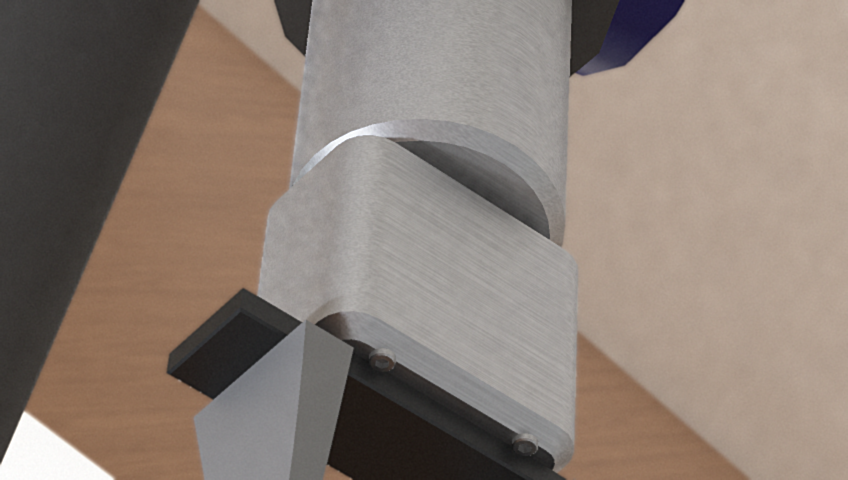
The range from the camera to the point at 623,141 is 4.97m.
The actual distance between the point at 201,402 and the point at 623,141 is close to 1.30m.
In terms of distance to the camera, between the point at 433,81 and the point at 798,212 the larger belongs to the point at 798,212.
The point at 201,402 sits 3.88m from the camera.
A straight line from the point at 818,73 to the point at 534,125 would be 4.10m long.
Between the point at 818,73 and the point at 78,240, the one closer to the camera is the point at 78,240.
